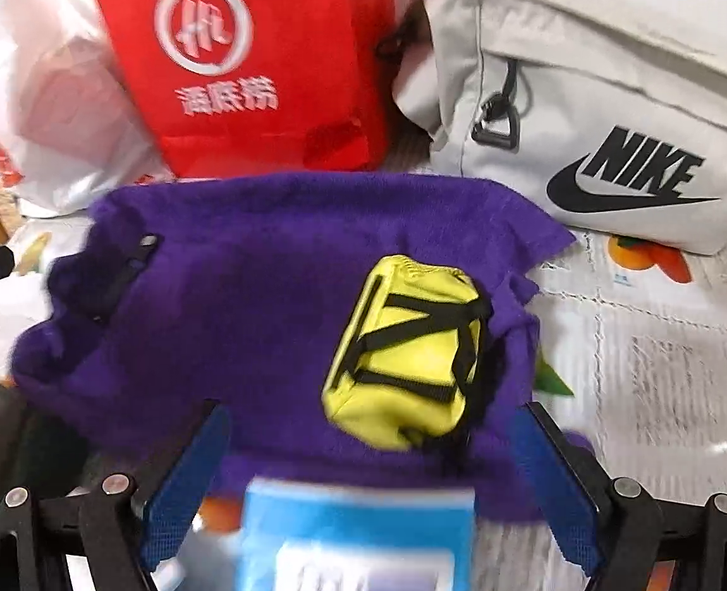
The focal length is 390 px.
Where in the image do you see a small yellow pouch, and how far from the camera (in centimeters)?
(408, 356), 19.5 centimeters

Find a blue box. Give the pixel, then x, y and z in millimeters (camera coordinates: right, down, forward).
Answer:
[356,583], at (-3, 103, 111)

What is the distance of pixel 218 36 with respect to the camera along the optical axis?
0.225 meters

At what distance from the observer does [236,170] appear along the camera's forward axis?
13.22 inches

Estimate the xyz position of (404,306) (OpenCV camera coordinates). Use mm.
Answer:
(23, 6, 214)

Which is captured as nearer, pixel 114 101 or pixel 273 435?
pixel 273 435

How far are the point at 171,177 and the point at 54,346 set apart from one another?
0.729 ft

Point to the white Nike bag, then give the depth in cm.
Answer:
(609, 121), 19.6 cm

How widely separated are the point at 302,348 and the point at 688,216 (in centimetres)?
30.1

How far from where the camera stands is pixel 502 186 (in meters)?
0.251

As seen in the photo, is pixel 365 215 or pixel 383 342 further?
pixel 365 215

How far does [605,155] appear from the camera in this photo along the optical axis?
0.692ft

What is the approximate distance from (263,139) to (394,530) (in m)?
0.294

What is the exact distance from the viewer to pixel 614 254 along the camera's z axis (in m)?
0.259

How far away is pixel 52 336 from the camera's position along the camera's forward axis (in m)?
0.223

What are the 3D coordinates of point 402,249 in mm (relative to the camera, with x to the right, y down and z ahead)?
(27, -31, 267)

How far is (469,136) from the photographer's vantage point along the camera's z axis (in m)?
0.250

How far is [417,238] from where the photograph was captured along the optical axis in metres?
0.270

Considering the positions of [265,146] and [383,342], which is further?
[265,146]

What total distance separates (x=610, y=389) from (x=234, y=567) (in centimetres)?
24.2
